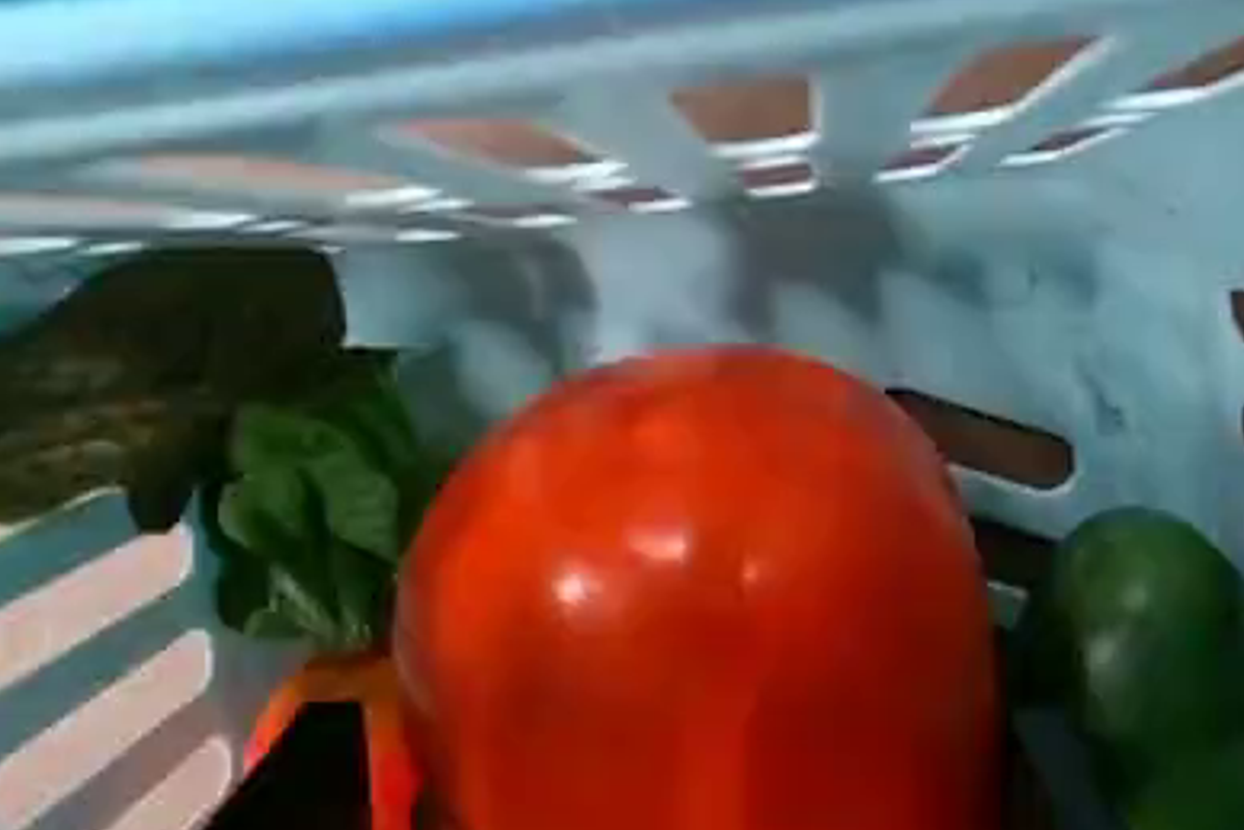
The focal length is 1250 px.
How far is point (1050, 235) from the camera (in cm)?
18.9
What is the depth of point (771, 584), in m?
0.123
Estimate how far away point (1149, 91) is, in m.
0.107
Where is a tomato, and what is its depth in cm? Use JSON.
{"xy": [697, 620], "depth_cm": 12.2}
